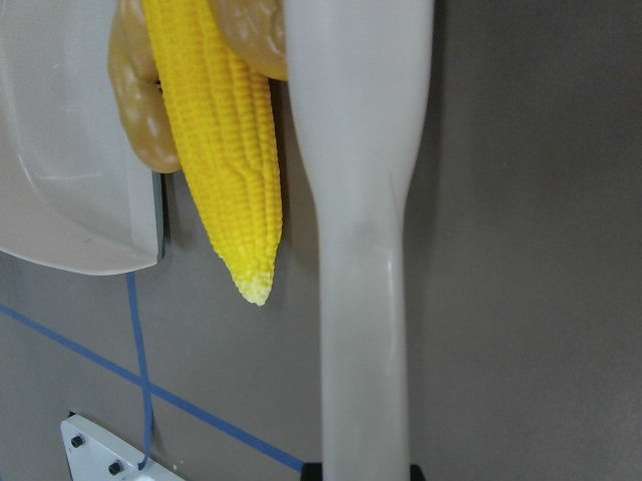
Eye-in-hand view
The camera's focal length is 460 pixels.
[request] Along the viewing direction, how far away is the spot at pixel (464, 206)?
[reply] roughly 19.4 cm
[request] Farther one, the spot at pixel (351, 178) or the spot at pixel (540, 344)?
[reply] the spot at pixel (540, 344)
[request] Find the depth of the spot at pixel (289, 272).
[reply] roughly 25.8 cm
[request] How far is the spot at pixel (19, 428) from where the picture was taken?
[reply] roughly 58.5 cm
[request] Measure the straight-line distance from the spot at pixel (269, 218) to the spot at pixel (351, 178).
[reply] roughly 9.7 cm
